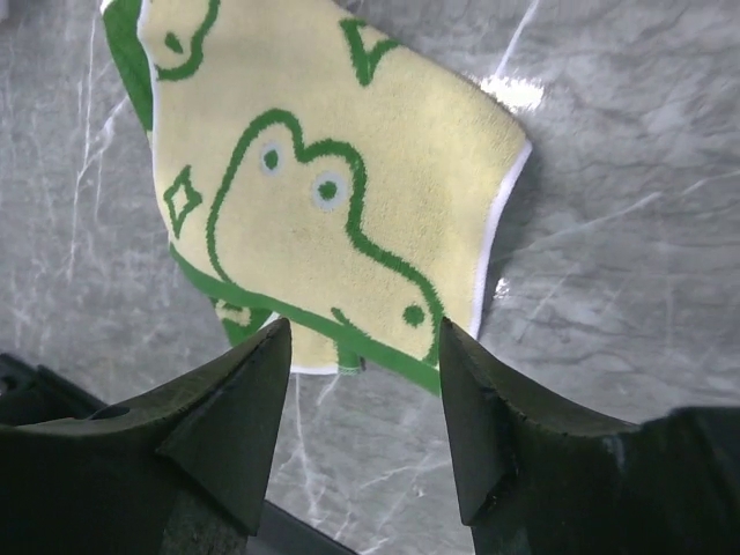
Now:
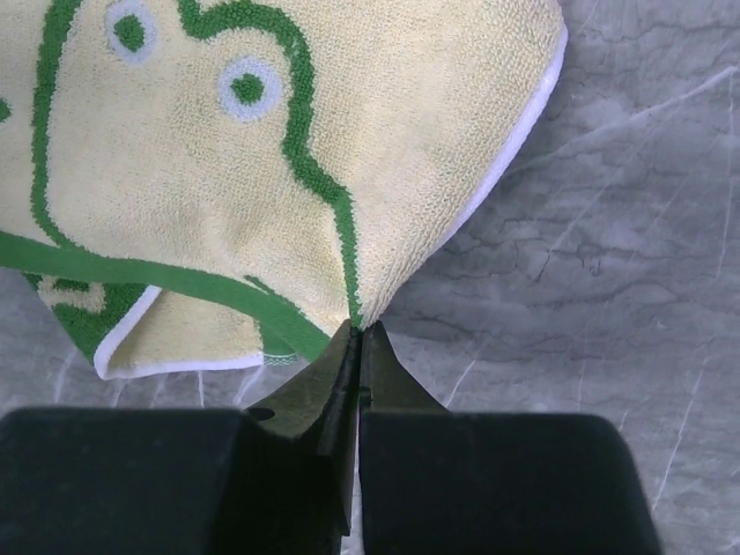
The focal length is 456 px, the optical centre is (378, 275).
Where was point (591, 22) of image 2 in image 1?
[546, 160]
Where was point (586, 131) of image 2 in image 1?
[549, 234]
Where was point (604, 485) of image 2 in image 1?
on the gripper
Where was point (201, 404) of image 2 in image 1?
[297, 402]
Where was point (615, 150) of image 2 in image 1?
[572, 249]
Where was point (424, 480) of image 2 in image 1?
on the gripper
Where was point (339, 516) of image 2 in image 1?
on the gripper
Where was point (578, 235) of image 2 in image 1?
[549, 310]
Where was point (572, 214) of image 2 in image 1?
[543, 294]
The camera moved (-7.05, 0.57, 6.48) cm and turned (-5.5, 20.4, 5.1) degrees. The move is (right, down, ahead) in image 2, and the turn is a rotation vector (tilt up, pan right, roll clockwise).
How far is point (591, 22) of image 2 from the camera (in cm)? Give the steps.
In image 1: (546, 160)
Lens distortion: small
Without the rotation = (546, 160) rotated by (5.5, -20.4, -5.1) degrees = (367, 113)
Disparity in x = 367 - 591 = -224 px
Pixels from centre = 367 - 378 = -11 px
Depth = (focal length × move right - pixels from centre × move ahead) / disparity = (456 × (-7.05) - (-11) × 6.48) / (-224) = (-3214.8 - (-71.28)) / (-224) = -3143.52 / (-224) = 14.0 cm
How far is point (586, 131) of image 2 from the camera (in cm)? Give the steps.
In image 1: (549, 234)
Lens distortion: small
Without the rotation = (549, 234) rotated by (5.5, -20.4, -5.1) degrees = (375, 186)
Disparity in x = 375 - 586 = -211 px
Pixels from centre = 375 - 378 = -3 px
Depth = (focal length × move right - pixels from centre × move ahead) / disparity = (456 × (-7.05) - (-3) × 6.48) / (-211) = (-3214.8 - (-19.44)) / (-211) = -3195.36 / (-211) = 15.1 cm
